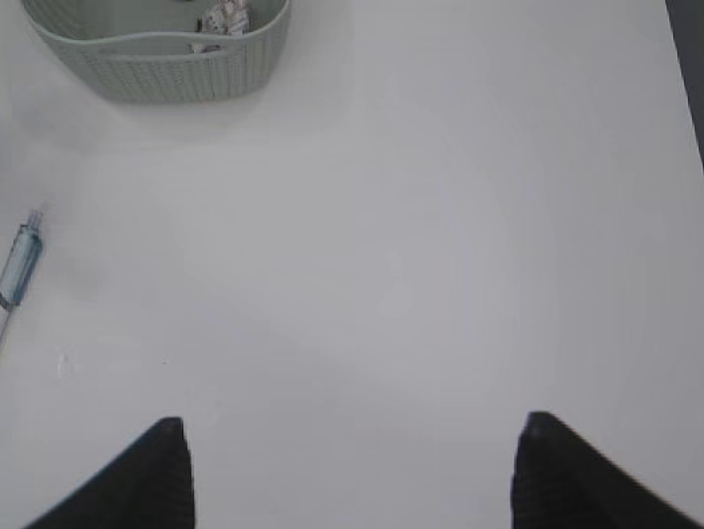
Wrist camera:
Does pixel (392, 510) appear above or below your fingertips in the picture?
Below.
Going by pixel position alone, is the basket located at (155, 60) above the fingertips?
Yes.
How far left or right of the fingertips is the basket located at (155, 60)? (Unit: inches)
Left by 4.1 inches.
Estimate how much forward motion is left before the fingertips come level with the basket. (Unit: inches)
11.6 inches.
